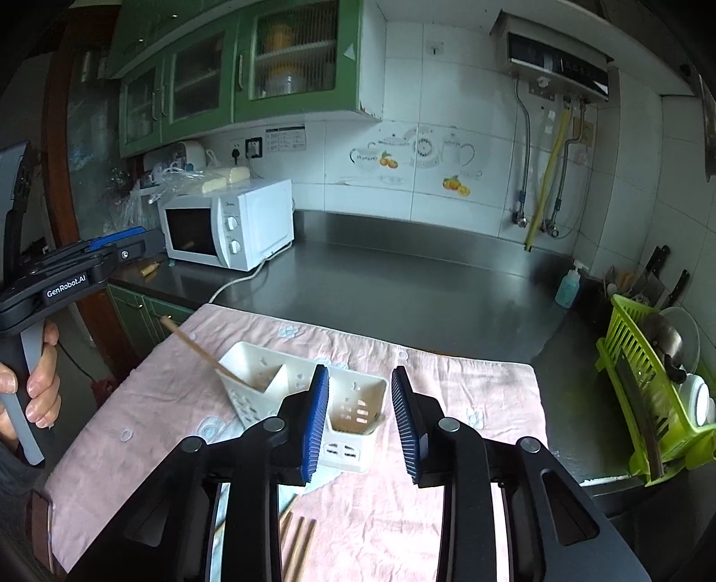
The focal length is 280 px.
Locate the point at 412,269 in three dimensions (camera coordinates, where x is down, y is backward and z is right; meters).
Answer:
(-0.114, -0.884, 0.181)

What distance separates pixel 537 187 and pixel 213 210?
3.455 feet

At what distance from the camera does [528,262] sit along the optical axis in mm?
870

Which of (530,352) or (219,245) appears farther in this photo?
(219,245)

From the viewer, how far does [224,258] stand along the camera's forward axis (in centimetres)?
78.5

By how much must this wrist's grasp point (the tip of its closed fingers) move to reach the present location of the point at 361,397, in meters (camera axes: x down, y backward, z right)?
(0.070, -0.177, 0.004)

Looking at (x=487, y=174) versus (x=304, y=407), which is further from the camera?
(x=487, y=174)

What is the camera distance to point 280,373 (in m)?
0.316

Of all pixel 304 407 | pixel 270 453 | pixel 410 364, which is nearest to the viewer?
pixel 270 453

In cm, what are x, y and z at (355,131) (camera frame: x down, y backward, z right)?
(-60.4, -82.5, -0.6)

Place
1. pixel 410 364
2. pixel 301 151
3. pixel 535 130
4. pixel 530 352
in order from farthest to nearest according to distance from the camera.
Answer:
pixel 301 151 → pixel 535 130 → pixel 530 352 → pixel 410 364

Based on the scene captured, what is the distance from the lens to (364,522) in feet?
0.865

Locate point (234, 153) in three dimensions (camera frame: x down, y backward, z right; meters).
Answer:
(-0.634, -0.946, -0.513)

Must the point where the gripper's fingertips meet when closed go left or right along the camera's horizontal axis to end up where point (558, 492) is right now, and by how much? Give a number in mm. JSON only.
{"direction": "right", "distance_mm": 52}

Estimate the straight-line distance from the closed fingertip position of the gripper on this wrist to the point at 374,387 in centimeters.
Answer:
17.6

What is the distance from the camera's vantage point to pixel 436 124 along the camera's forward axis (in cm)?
74.2

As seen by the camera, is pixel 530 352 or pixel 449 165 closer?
pixel 530 352

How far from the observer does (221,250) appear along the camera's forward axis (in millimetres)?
769

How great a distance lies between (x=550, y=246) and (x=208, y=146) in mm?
1474

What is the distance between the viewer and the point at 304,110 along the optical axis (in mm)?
549

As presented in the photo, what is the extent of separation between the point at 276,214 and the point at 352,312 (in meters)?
0.465

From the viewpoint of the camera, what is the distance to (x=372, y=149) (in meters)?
0.847

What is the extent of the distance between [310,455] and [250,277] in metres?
0.794

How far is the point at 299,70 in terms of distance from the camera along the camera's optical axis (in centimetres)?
59.0

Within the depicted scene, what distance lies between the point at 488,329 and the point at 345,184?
696mm

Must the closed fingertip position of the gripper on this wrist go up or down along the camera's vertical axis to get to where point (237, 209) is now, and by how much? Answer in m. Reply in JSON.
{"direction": "up", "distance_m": 0.304}

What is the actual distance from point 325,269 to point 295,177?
421 millimetres
